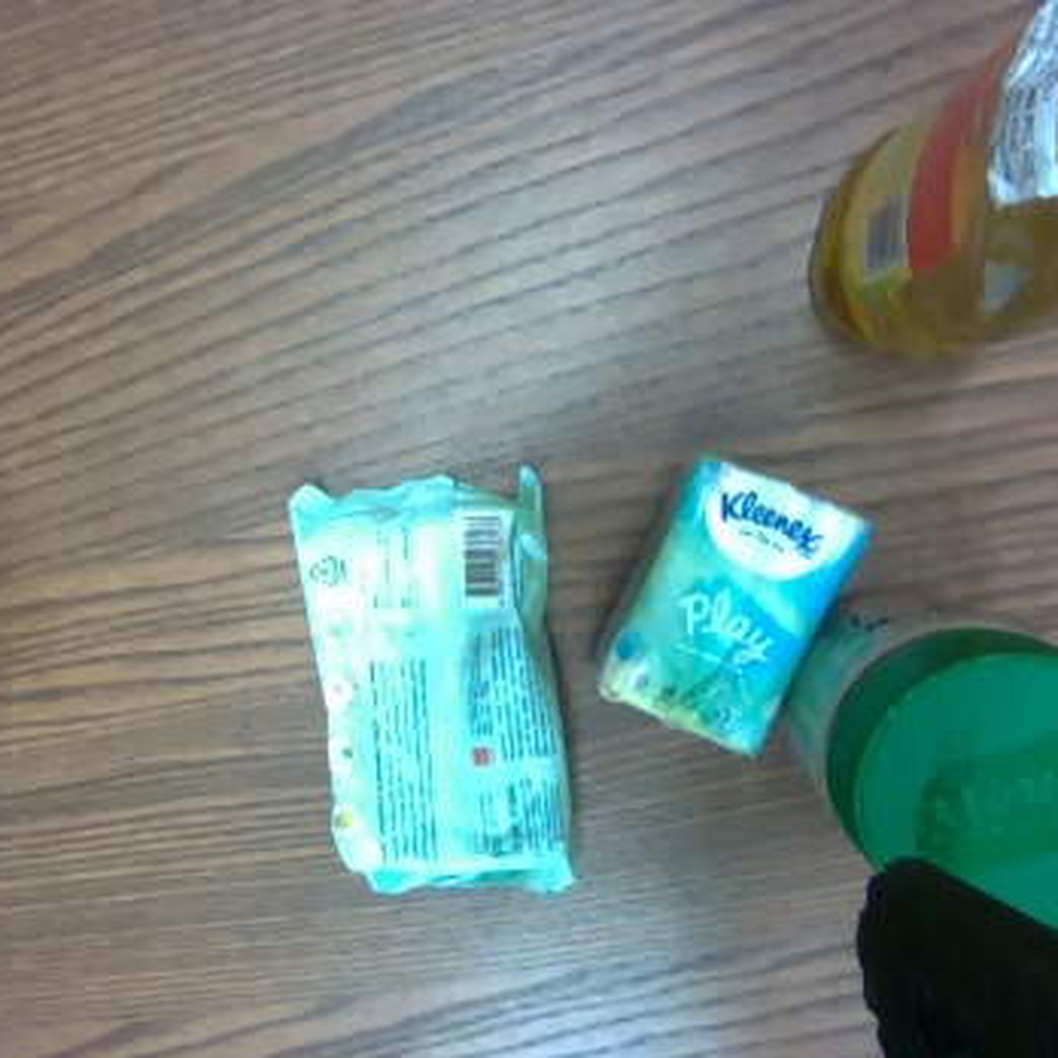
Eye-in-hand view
The object referred to as the green packet is roughly 12.3 cm long.
Side to side, the width of the green packet is about 6.9 cm.
Measured in 3D, the distance from the green packet seen at (424, 551) to the green-lidded jar seen at (986, 758) is 15.1 cm.
The green packet sits 29.2 cm from the camera.
